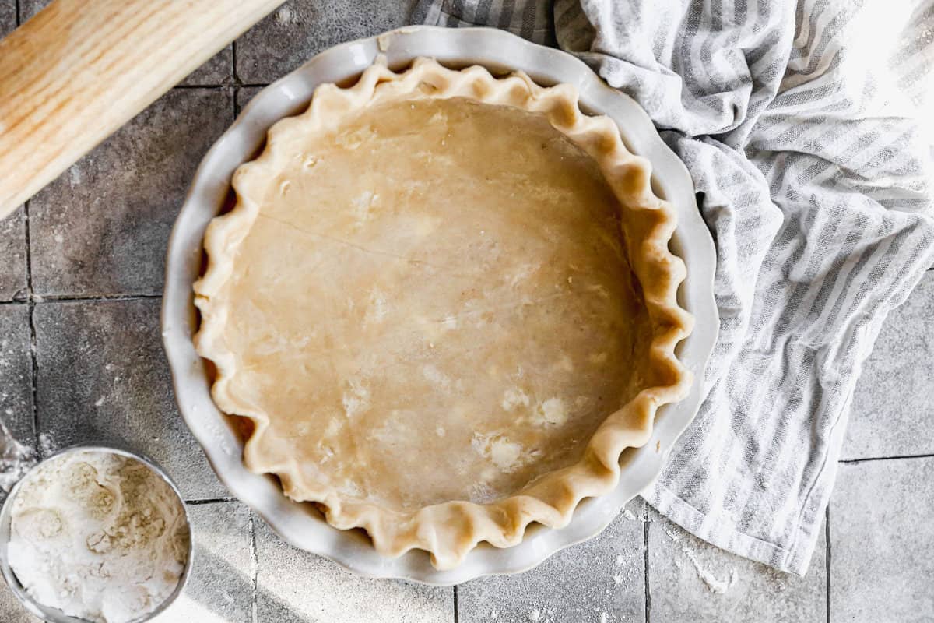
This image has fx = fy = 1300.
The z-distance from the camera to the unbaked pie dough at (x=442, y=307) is sixty-eight centimetres.
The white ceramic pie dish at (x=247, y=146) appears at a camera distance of sixty-four centimetres.
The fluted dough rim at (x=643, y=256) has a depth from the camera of sixty-five centimetres.
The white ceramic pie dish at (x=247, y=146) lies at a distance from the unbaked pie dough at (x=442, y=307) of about thirteen centimetres.
